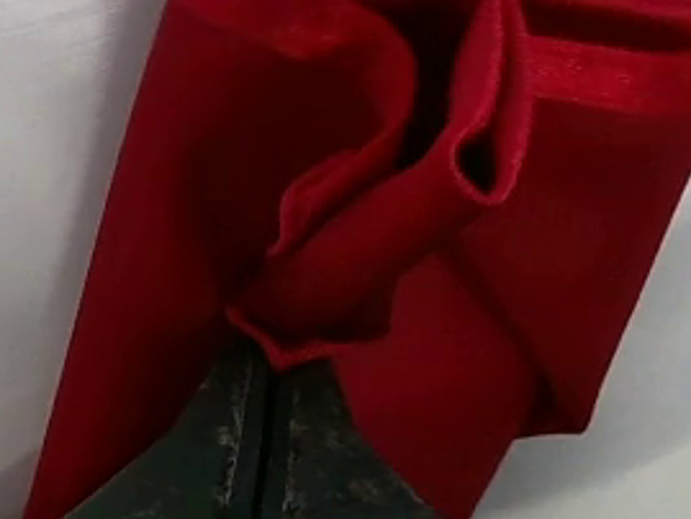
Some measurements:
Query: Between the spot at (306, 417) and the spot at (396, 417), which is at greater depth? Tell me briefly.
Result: It's the spot at (396, 417).
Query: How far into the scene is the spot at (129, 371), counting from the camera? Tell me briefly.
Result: 0.136 m.
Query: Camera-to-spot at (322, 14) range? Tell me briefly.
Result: It's roughly 0.116 m from the lens.
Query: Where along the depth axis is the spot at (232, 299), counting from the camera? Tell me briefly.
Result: About 0.131 m from the camera.
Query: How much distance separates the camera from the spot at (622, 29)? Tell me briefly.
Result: It's about 0.141 m away.
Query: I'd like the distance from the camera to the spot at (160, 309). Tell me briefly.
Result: Somewhere near 0.131 m.
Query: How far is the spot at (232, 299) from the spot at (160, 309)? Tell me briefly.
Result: Approximately 0.009 m.
